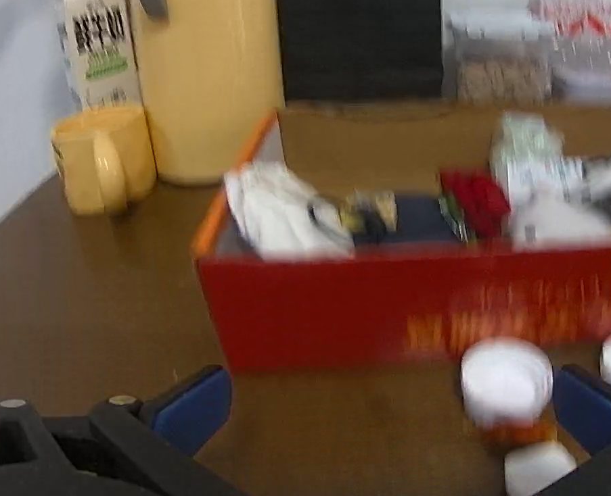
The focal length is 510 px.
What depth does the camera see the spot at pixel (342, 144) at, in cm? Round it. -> 41 cm
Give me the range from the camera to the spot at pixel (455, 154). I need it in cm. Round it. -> 41 cm
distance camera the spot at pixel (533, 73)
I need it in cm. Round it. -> 49 cm
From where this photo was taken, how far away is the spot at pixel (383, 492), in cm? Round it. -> 18 cm
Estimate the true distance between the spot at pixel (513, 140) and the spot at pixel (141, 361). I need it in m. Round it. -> 0.30 m
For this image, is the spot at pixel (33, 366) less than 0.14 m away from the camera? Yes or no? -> No
